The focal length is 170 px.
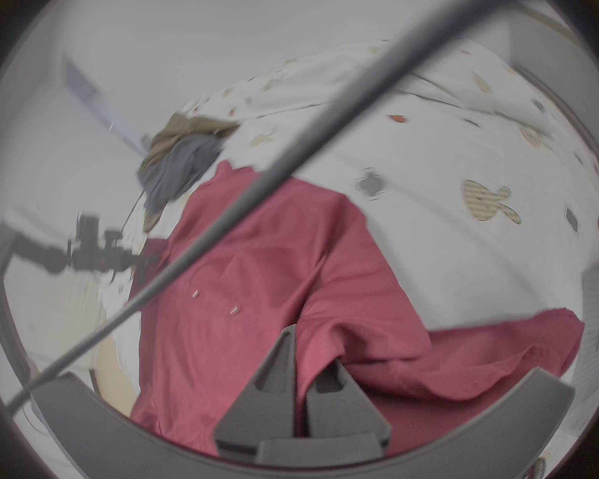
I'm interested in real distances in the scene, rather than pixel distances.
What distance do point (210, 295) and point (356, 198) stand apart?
0.770 feet

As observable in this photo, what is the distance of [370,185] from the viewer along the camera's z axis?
207 mm

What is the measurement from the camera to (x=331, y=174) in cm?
24.2

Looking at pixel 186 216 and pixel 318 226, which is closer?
pixel 318 226

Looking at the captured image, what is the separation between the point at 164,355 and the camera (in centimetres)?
19.1

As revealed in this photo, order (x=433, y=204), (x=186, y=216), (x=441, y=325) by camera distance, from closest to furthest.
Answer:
1. (x=441, y=325)
2. (x=433, y=204)
3. (x=186, y=216)

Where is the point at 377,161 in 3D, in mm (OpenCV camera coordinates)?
(111, -112, 219)

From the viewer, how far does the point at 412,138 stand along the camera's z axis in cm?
21.0

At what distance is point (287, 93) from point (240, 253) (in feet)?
1.615

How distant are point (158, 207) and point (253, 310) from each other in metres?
0.520

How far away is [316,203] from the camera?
0.593 feet

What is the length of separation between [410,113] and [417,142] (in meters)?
0.097

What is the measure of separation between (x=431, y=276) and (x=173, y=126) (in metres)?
0.747

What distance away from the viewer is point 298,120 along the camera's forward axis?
1.206ft

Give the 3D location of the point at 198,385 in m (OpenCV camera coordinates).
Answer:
(-0.129, 0.185, 0.156)

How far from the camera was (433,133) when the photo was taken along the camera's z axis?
0.198 meters

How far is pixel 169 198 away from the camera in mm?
442

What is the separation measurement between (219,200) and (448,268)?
0.306 m

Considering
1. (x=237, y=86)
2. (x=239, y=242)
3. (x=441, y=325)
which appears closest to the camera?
(x=441, y=325)

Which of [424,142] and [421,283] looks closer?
[421,283]

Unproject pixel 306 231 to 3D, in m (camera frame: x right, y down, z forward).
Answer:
(0.007, -0.009, 0.178)

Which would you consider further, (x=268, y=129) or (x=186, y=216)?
(x=268, y=129)

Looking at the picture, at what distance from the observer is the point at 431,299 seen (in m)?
0.129
